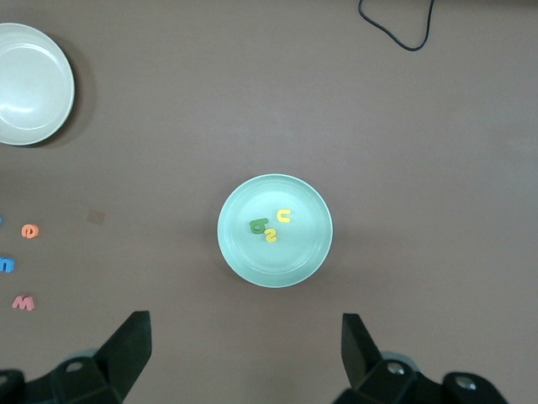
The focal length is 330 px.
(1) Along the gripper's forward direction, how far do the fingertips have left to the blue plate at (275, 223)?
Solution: 41.5 cm.
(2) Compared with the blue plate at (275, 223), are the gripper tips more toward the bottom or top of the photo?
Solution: Bottom.
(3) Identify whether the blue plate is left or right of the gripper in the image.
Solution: Right.
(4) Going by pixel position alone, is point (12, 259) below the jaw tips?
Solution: No.
